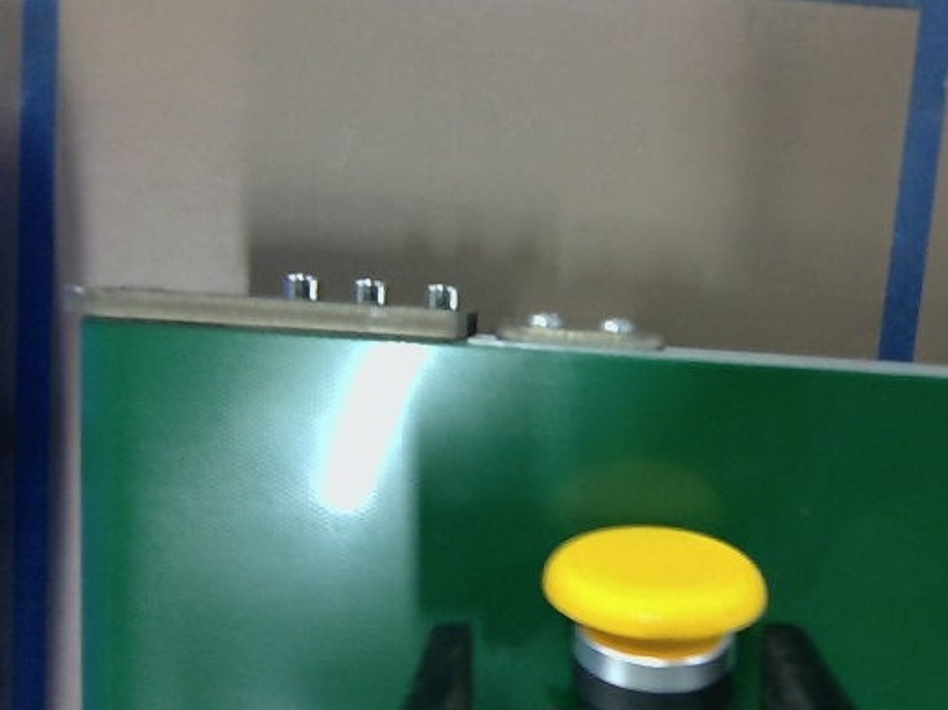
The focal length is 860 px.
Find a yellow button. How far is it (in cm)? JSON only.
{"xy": [657, 587], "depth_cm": 15.4}
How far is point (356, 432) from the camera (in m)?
0.17
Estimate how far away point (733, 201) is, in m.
0.23
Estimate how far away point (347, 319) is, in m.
0.17
